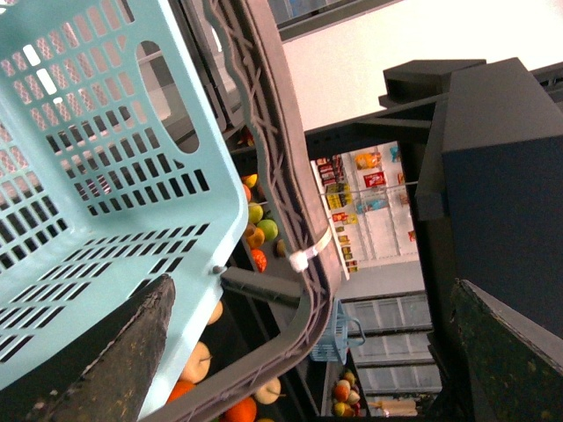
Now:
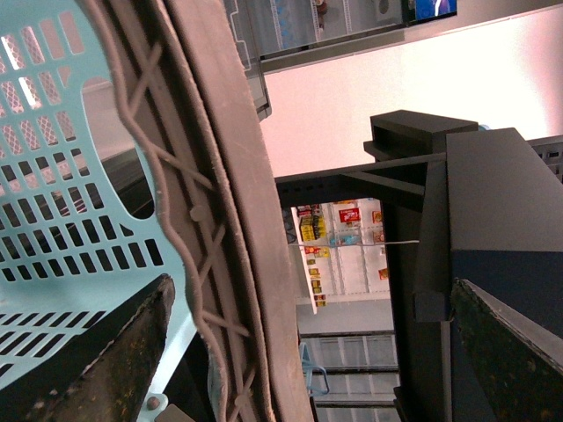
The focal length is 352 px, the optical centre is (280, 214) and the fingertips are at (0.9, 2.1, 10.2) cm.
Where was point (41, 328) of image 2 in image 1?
[125, 242]
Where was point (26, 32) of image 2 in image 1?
[91, 10]
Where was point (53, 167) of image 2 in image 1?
[119, 118]
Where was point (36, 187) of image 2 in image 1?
[108, 136]
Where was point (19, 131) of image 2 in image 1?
[92, 92]
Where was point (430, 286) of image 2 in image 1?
[430, 188]
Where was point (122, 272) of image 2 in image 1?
[178, 200]
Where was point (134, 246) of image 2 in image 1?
[185, 177]
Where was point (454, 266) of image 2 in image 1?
[446, 167]
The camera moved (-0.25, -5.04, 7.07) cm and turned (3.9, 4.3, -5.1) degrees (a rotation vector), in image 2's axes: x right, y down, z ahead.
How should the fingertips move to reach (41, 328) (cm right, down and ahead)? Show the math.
Same point in image 1: (125, 242)
Lens distortion: small
Without the rotation = (125, 242) rotated by (-3.9, -4.3, 5.1) degrees = (88, 252)
Disparity in y = 252 − 328 = -76 px
Pixels from centre = 252 − 214 = 38 px
Depth = (focal length × move down − pixels from centre × move ahead) ÷ disparity = (352 × (-5.04) − 38 × 7.07) ÷ (-76) = (-1774.08 − 268.66) ÷ (-76) = -2042.74 ÷ (-76) = 26.9 cm
Right of the camera ≈ -18.5 cm
Down from the camera ≈ 8.8 cm
From the fingertips = (right, down, depth) − fingertips = (-18.5, 8.8, 26.9) − (0.9, 2.1, 10.2) = (-19.4, 6.7, 16.7) cm
Between the fingers? no
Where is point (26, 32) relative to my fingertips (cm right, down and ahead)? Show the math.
Same point in image 1: (91, 10)
Lens distortion: small
Without the rotation = (91, 10) rotated by (-3.9, -4.3, 5.1) degrees = (82, 16)
Disparity in x = 82 − 26 = 56 px
Pixels from centre = 82 − 280 = -198 px
Depth = (focal length × move right − pixels from centre × move ahead) ÷ disparity = (352 × (-0.25) − (-198) × 7.07) ÷ 56 = (-88 − (-1399.86)) ÷ 56 = 1311.86 ÷ 56 = 23.4 cm
Right of the camera ≈ -17.1 cm
Down from the camera ≈ -12.3 cm
From the fingertips = (right, down, depth) − fingertips = (-17.1, -12.3, 23.4) − (0.9, 2.1, 10.2) = (-18.0, -14.4, 13.2) cm
Between the fingers? no
